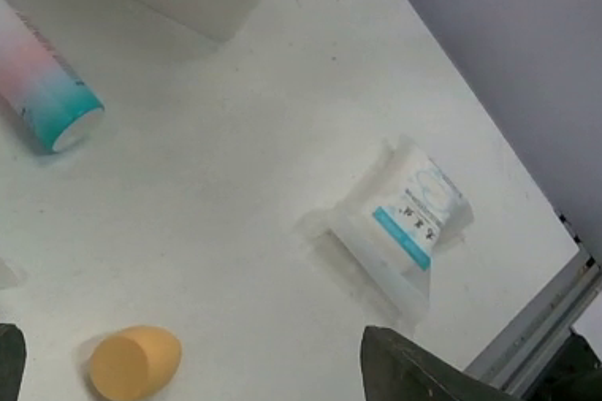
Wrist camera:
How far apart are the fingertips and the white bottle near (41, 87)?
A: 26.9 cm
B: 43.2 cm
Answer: A
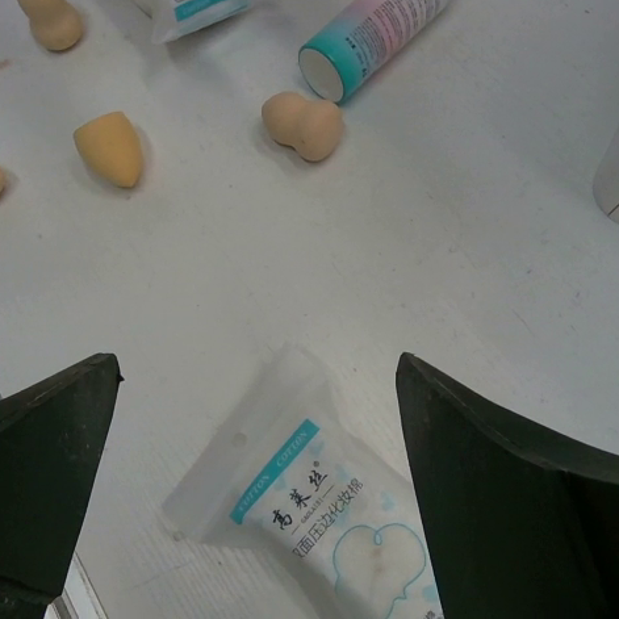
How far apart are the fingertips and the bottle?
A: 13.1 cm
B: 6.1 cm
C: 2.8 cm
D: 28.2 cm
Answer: D
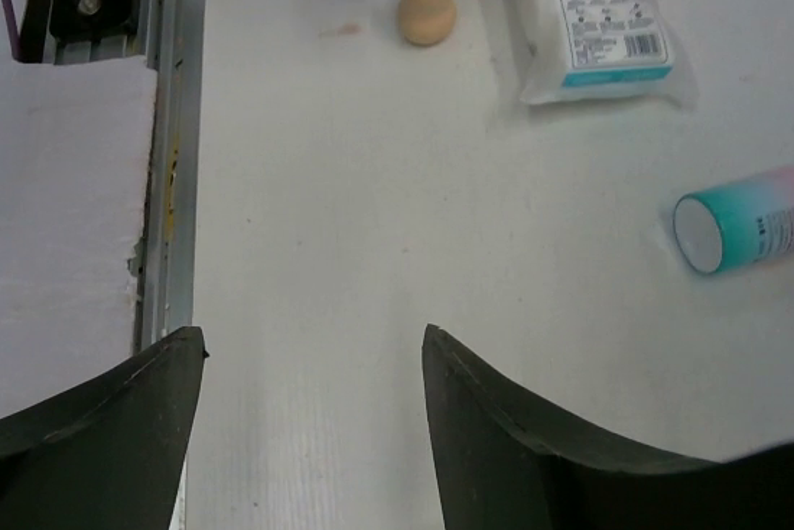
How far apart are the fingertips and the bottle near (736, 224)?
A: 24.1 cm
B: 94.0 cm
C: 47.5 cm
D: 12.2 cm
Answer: A
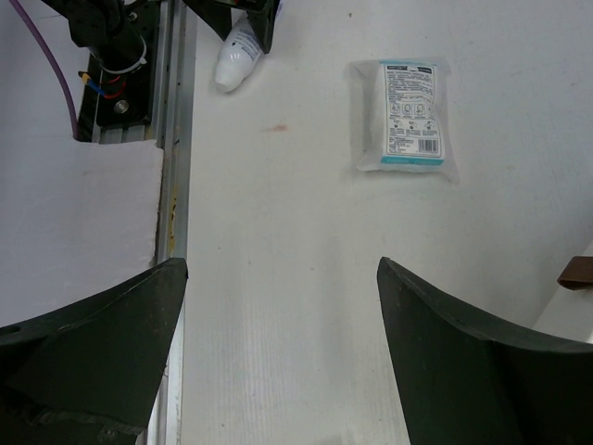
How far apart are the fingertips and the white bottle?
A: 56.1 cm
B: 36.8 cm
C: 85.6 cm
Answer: B
